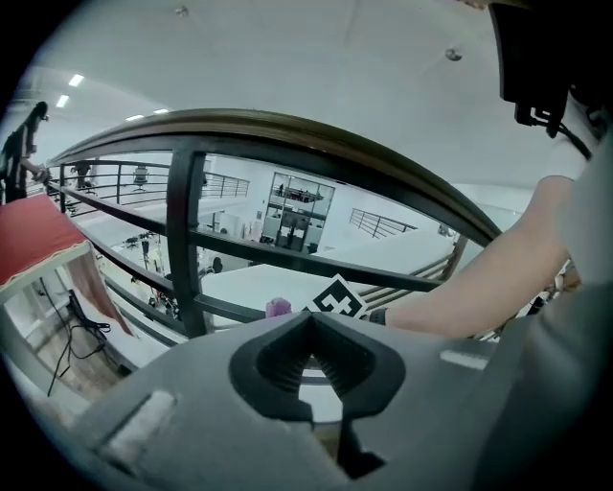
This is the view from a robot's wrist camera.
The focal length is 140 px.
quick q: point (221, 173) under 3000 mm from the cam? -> no
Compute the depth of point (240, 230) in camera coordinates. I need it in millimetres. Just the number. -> 7467
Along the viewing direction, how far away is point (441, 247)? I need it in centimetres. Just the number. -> 190.8
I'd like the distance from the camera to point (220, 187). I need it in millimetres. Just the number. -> 4798
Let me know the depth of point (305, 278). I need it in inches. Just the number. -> 79.2
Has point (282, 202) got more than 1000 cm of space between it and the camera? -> no
